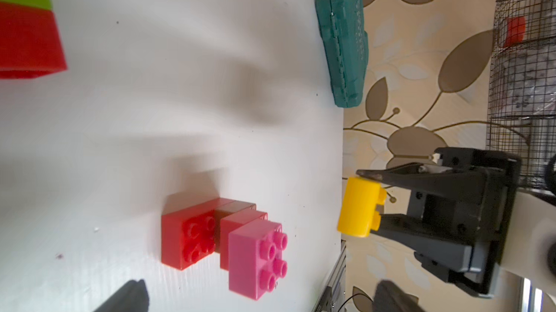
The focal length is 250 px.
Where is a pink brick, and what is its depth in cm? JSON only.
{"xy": [258, 242], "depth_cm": 13.4}
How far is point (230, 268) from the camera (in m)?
0.14
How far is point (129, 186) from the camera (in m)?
0.15
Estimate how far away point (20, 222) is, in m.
0.11
